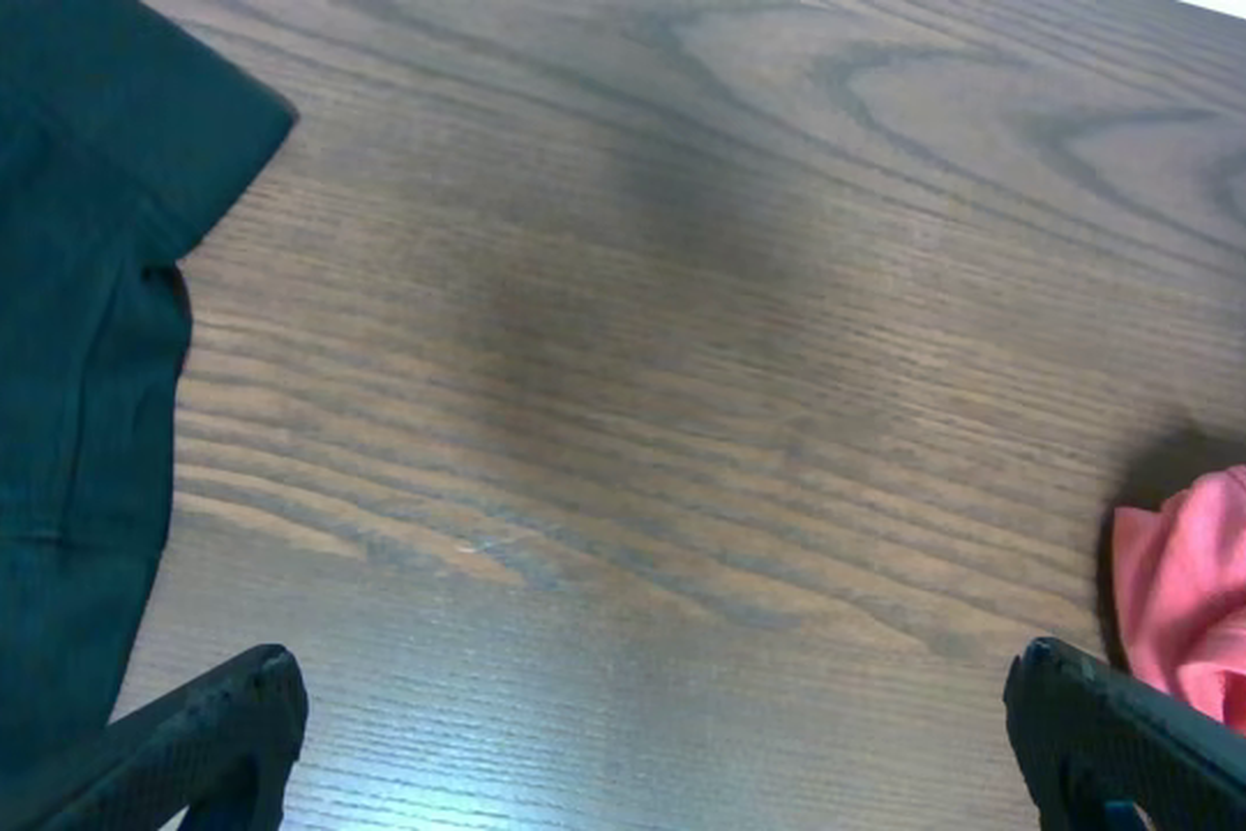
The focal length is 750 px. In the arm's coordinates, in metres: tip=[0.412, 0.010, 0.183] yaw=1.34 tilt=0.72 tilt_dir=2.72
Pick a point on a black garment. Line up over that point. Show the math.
Black garment: pixel (95, 135)
Where the gripper would land: (567, 630)
Offset right in the image ≈ -0.193 m
Offset up in the image ≈ 0.187 m
Image right, in the arm's axes = (cos(yaw), sin(yaw)) = (cos(1.34), sin(1.34)) = (0.229, 0.973)
Image up, in the arm's axes = (-sin(yaw), cos(yaw)) = (-0.973, 0.229)
Move = offset right × image right + offset up × image up = -0.193 × (0.229, 0.973) + 0.187 × (-0.973, 0.229) = (-0.226, -0.145) m
Goal = tip + move = (0.412, 0.010) + (-0.226, -0.145) = (0.186, -0.135) m
Distance to move = √((-0.226)² + (-0.145)²) = 0.269 m
Already lined up (within 0.02 m)? 0.269 ≥ 0.02, so no
